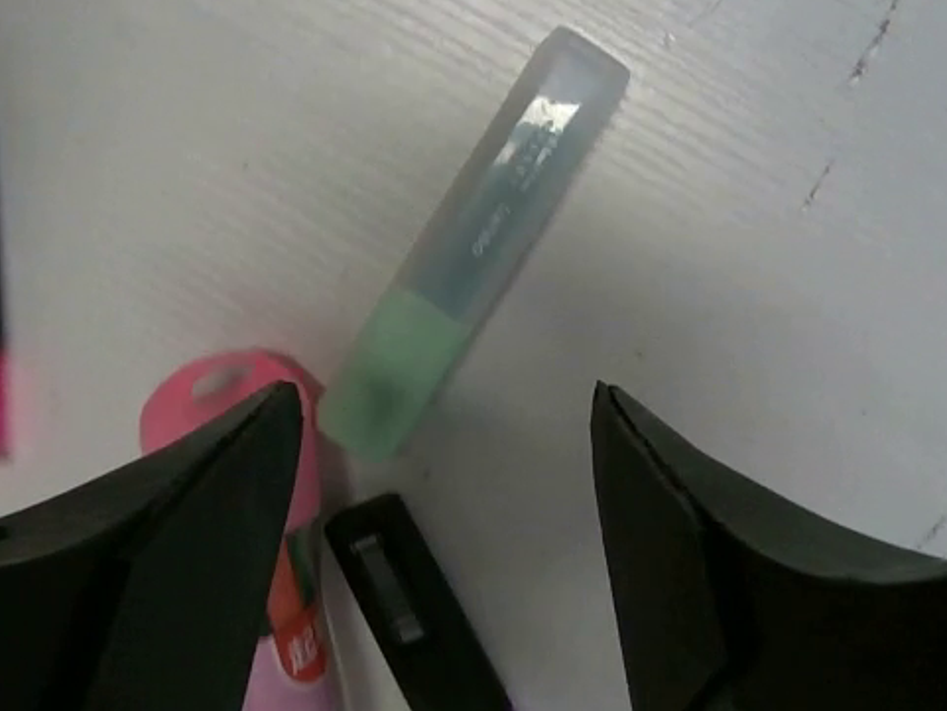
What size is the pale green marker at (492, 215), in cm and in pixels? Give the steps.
Real size ≈ 11.7 cm
Edges: (347, 450), (598, 47)
Size in pixels = √((598 − 347)² + (450 − 47)²) = 475 px
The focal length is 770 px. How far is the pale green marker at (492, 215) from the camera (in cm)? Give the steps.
Distance = focal length × real size / size in pixels = 770 × 11.7 / 475 = 19.0 cm
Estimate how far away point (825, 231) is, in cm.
19.6
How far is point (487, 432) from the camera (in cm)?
21.3
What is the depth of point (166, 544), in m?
0.09
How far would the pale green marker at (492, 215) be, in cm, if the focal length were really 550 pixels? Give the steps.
Distance = focal length × real size / size in pixels = 550 × 11.7 / 475 = 13.5 cm
